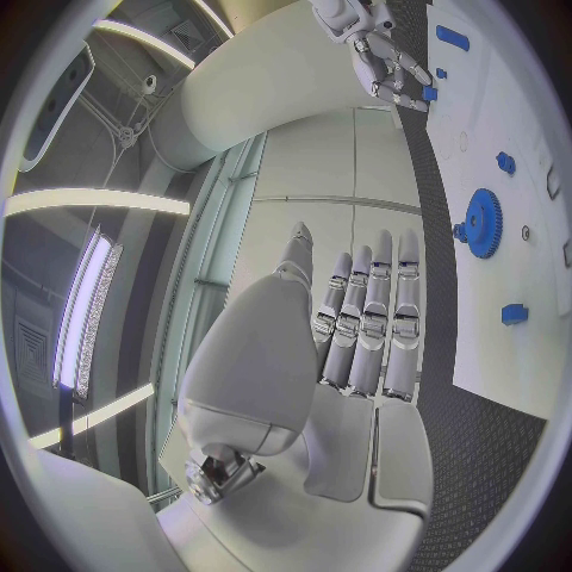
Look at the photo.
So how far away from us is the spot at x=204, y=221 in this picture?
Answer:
1.74m
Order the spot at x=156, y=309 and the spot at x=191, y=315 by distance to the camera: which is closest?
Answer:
the spot at x=156, y=309
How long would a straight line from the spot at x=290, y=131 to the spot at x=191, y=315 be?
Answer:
1.97m
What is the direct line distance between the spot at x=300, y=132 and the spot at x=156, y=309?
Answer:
2.05m
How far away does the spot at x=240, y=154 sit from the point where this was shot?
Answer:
1.97m
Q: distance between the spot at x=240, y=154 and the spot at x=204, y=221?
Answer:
0.98m
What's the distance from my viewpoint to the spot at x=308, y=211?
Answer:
1.06m
